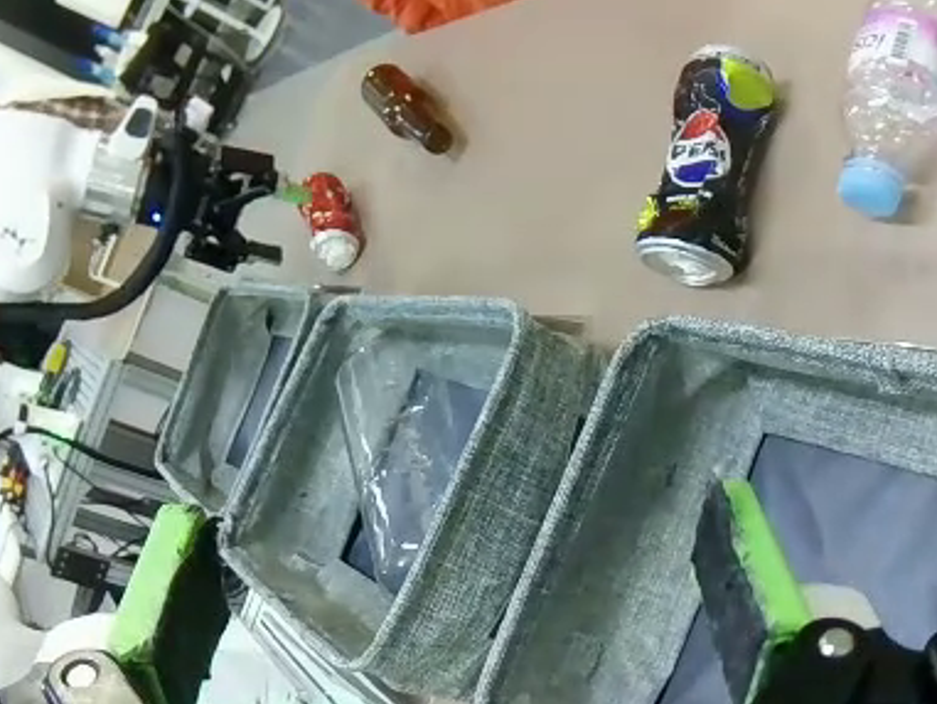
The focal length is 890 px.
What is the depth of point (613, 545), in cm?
41.9
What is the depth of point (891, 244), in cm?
39.7
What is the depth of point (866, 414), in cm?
36.2
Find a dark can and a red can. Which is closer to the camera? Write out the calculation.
Dark can: pixel (721, 109), depth ≈ 47.4 cm
Red can: pixel (328, 208), depth ≈ 92.1 cm
Comparison: 47.4 < 92.1
Closer: dark can
